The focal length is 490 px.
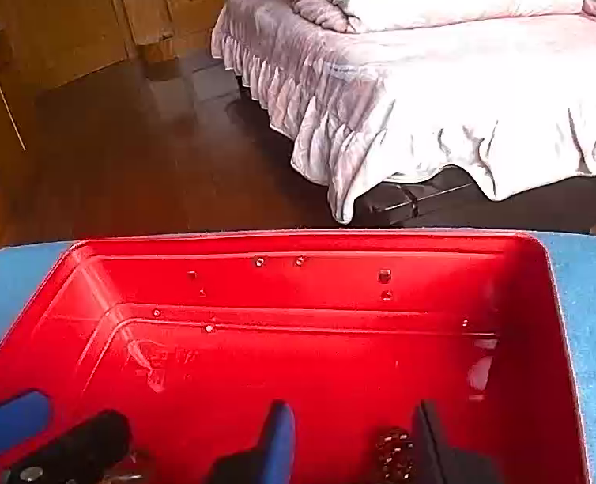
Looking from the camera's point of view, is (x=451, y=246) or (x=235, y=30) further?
(x=235, y=30)

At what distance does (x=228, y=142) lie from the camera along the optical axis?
185.6 cm

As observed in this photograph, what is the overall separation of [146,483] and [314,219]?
1.152m

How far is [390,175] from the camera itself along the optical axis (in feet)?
2.657

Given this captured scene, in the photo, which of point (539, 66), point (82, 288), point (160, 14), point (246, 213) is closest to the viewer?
point (82, 288)

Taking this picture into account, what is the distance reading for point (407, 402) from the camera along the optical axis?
8.52 inches

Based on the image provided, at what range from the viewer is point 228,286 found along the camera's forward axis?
25.8 centimetres

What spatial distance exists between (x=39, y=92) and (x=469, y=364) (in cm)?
403.0

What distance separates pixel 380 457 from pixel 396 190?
669 mm

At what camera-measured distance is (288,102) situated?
1128 mm

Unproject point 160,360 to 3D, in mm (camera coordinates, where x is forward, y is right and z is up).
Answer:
(270, -81, -67)

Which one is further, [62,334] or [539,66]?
[539,66]

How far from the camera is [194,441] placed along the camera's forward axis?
0.222 m

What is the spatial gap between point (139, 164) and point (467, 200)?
1415 mm

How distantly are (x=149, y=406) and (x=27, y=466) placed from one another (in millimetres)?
143

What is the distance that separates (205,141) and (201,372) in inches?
69.24

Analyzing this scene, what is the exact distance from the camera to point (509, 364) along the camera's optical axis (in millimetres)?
212

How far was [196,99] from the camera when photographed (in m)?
2.382

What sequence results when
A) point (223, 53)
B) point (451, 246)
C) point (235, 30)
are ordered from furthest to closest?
1. point (223, 53)
2. point (235, 30)
3. point (451, 246)

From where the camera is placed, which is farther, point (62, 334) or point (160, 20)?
point (160, 20)

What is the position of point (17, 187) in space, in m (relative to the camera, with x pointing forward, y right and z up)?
(1.757, -1.154, 0.250)

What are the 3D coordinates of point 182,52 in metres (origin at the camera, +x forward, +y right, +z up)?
(3.075, -0.803, 1.292)

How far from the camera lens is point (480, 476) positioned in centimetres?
7.7
